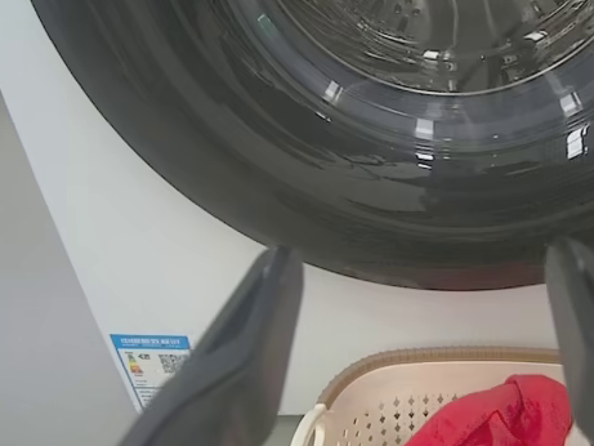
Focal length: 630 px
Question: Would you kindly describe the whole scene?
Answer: A white appliance with a large, glossy, dark round door fills most of the view, and a metal drum can be seen through the glass. Below it is a cream basket with a tan rim and small holes, holding a piece of red fabric. Two blurry grey gripper fingers reach in from the bottom and the right, and a blue and white label is stuck on the appliance at the lower left.

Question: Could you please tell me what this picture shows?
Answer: It shows a close view of the front of a white washing machine with a round dark door, with a light-coloured basket holding red fabric below it and two grey gripper fingers in the foreground.

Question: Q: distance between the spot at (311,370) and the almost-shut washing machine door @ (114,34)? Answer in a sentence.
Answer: distance from the spot at (311,370) to the almost-shut washing machine door @ (114,34) is roughly 34.1 centimeters

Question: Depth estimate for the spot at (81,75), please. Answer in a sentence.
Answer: Relative to the camera, the spot at (81,75) sits at a depth of 39.7 centimeters.

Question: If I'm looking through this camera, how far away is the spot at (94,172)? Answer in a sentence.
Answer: Along the camera's viewing axis, the spot at (94,172) is 48.8 centimeters out.

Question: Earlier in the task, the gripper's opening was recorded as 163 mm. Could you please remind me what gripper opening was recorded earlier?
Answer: The recorded gripper opening was 163 mm.

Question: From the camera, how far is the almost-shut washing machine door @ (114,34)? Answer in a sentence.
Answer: From where the picture was taken, the almost-shut washing machine door @ (114,34) is about 37.8 centimeters away.

